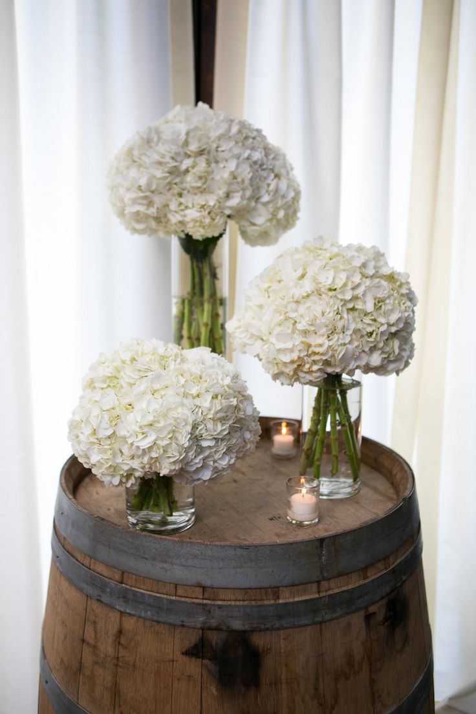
### Using depth, how far is the glass votive holder at pixel (302, 500) from the clear glass cylinder vase at pixel (200, 292) in meters?
0.5 meters

### Using depth, how far is the spot at (426, 185) from the white hydrangea bouquet at pixel (329, 337) in meters?
0.9 meters

### Using depth, how far is the spot at (400, 204) from the spot at (69, 48) in meters?
0.8 meters

